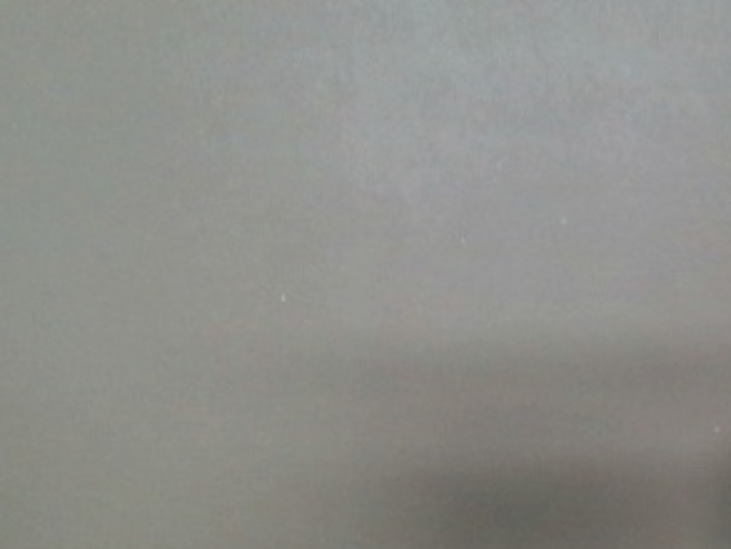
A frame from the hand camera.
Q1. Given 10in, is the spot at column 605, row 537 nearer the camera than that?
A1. no

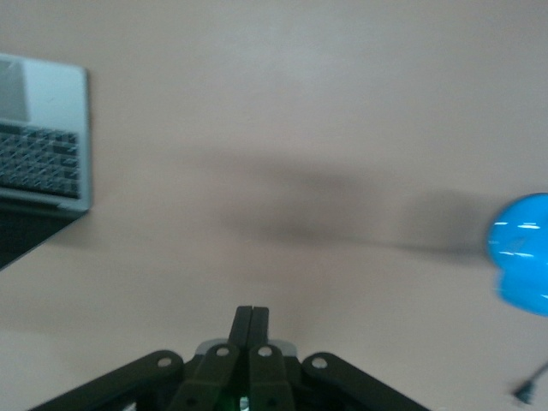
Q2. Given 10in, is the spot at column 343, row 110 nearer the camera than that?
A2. no

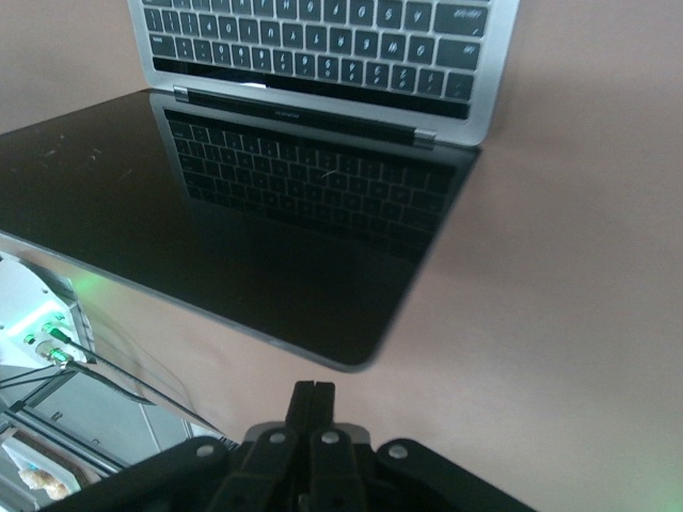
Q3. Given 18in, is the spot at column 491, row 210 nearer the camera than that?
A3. yes

